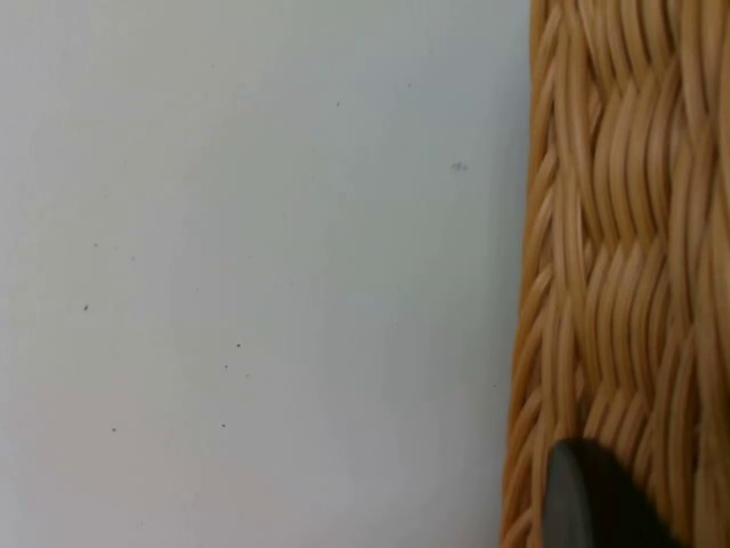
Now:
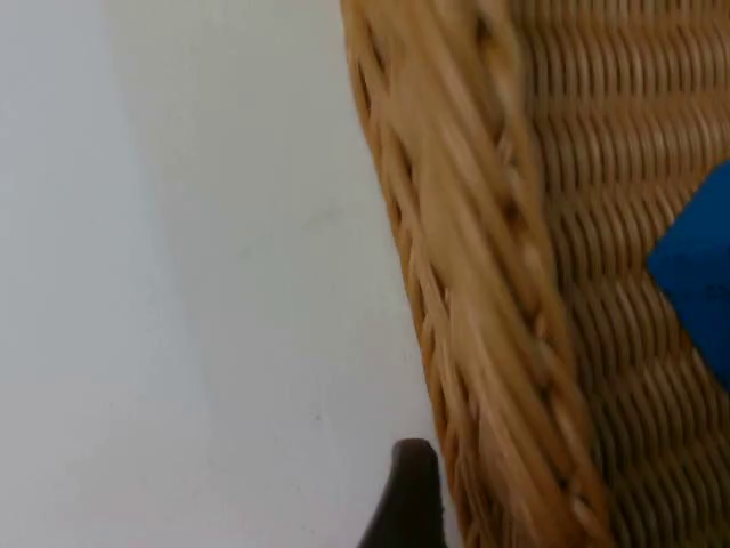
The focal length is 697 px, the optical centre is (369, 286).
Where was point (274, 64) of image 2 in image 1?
out of view
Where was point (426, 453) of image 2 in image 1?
on the gripper
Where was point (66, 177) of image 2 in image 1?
out of view
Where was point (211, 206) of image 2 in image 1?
out of view
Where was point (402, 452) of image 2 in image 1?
on the gripper
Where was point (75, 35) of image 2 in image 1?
out of view
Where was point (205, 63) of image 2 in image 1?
out of view
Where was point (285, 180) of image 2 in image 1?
out of view
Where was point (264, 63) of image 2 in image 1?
out of view
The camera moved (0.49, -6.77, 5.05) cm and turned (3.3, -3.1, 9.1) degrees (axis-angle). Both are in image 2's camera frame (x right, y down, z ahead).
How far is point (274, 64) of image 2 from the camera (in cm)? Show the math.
Match in image 1: out of view, so can't triangulate
Estimated depth ≈ 16.7 cm
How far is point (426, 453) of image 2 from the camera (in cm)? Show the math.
Match in image 1: it moves with the camera, so can't triangulate
Estimated depth ≈ 10.8 cm
